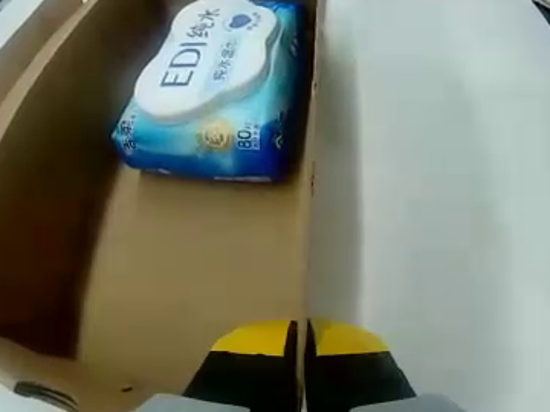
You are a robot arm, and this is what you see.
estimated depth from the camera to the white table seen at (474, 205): 6.8 in.
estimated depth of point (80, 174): 7.0 in.
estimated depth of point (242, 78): 6.0 in.
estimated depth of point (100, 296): 6.6 in.
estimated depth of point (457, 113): 8.0 in.
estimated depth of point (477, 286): 6.0 in.
